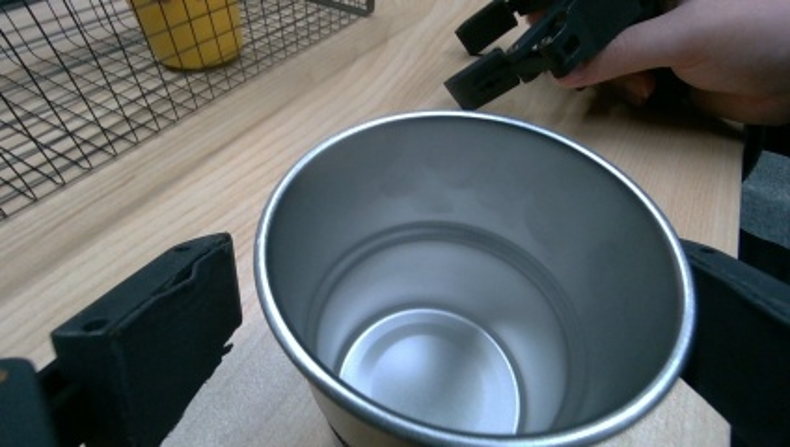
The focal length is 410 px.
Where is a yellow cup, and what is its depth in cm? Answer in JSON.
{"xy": [190, 27], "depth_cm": 23.8}
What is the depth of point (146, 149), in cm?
21.9
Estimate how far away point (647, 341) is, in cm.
7.4
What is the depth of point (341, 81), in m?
0.28
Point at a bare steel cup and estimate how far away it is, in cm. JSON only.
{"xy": [476, 291], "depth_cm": 13.6}
